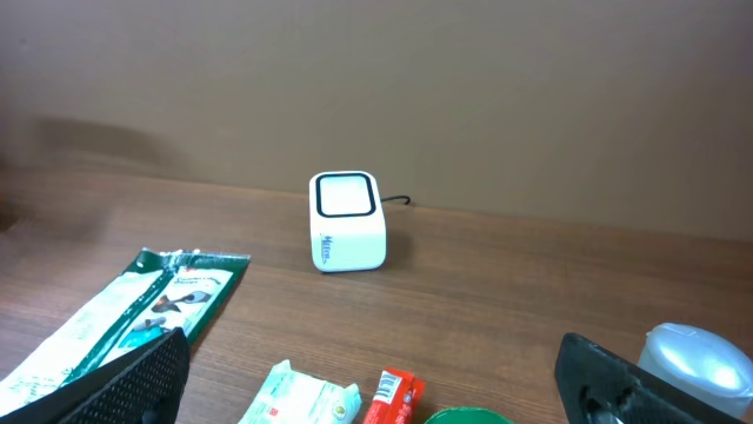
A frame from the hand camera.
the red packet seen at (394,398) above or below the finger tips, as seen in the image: below
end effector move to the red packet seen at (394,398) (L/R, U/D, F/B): right: 0.015 m; down: 0.157 m; forward: 0.115 m
